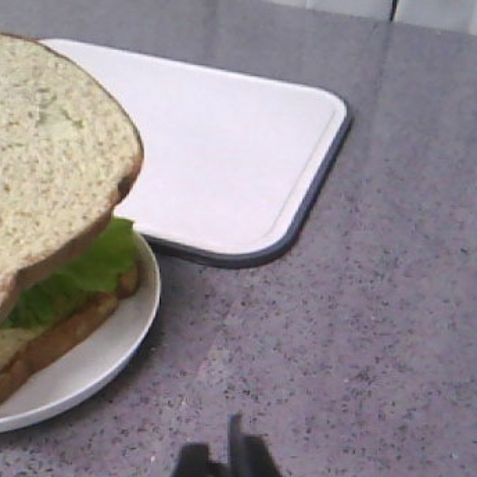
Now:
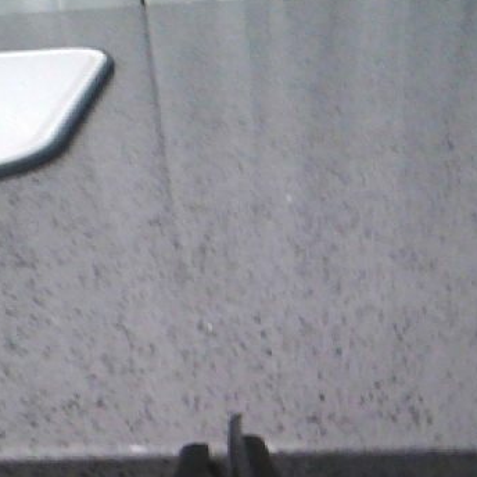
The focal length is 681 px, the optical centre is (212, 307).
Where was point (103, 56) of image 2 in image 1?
[344, 109]
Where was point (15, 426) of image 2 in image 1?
out of view
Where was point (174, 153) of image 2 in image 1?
[393, 279]
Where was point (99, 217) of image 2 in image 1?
[317, 351]
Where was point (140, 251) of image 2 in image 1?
[349, 412]
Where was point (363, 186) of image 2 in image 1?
out of view
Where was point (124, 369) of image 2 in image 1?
out of view
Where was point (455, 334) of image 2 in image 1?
out of view
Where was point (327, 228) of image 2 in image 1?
out of view
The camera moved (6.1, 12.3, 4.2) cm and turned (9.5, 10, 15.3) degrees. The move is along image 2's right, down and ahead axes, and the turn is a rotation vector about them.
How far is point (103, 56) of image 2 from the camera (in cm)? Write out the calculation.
In image 1: (344, 109)
Lens distortion: small
Corrected for the turn = (344, 109) rotated by (-9.5, -10, -15.3) degrees = (183, 217)
Disparity in y = 217 − 56 = 161 px
Pixels from centre = 217 − 307 = -90 px
Depth = (focal length × move down − pixels from centre × move ahead) ÷ disparity = (681 × 12.3 − (-90) × 4.2) ÷ 161 = (8376.3 − (-378)) ÷ 161 = 8754.3 ÷ 161 = 54.4 cm
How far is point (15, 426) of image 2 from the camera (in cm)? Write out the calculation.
In image 1: out of view, so can't triangulate
Depth ≈ 21.7 cm
